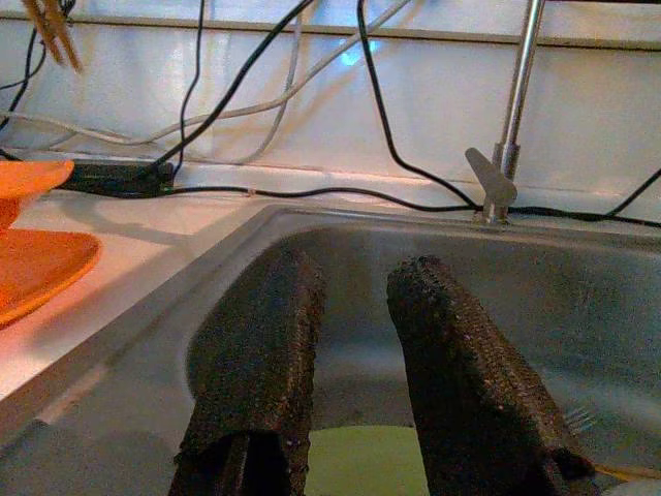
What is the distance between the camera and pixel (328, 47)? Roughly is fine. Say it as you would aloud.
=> Nineteen inches.
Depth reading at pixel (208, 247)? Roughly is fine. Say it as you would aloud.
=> Thirteen inches.
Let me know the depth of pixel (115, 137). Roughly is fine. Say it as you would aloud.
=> Twenty-one inches.
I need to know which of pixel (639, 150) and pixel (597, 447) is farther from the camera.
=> Pixel (639, 150).
